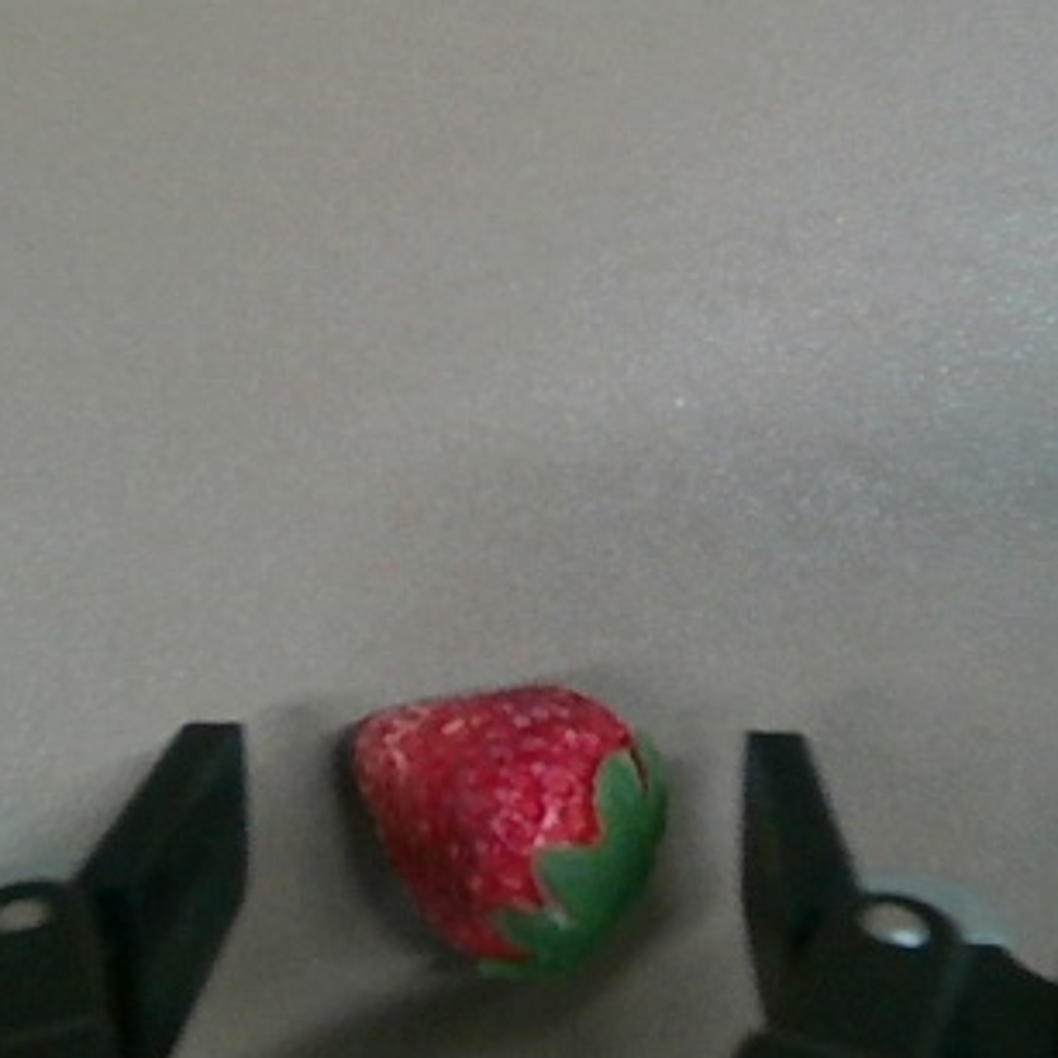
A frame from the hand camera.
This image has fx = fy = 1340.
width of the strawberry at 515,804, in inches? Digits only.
1.3
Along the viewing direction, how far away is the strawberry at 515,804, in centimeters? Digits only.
14.2
